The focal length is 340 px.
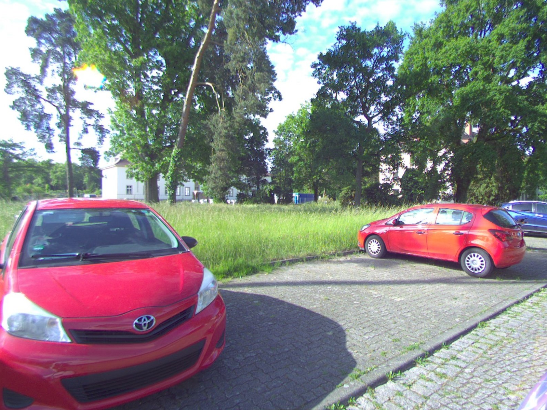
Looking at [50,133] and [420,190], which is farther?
[420,190]

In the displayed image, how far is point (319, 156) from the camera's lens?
32.2 m

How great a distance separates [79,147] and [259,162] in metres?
25.7

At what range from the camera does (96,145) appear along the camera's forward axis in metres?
39.8

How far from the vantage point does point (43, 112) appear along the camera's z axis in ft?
130

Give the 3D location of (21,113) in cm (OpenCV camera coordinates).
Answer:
(-2739, -955, 3803)

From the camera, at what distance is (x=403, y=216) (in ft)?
29.6

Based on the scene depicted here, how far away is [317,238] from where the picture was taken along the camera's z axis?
948 centimetres

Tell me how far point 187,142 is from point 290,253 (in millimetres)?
21600

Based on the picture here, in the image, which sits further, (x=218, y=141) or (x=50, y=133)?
(x=50, y=133)

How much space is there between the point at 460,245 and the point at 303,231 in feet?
15.9

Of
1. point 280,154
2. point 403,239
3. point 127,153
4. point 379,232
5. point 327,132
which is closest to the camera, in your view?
point 403,239

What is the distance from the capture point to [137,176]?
28007 mm

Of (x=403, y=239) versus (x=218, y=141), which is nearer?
(x=403, y=239)

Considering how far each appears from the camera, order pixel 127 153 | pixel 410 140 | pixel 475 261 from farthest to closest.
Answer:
pixel 410 140, pixel 127 153, pixel 475 261

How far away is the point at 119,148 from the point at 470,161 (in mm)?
31563

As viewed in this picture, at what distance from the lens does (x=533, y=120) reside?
28.7 m

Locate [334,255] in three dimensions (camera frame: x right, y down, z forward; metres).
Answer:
(1.61, 1.26, 8.81)

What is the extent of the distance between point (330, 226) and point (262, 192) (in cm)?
4143

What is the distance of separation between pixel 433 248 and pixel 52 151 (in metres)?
43.6

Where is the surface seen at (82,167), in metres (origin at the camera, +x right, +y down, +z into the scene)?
(-21.02, -3.93, 38.43)

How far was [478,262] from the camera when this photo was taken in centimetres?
691

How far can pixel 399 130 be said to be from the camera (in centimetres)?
2911
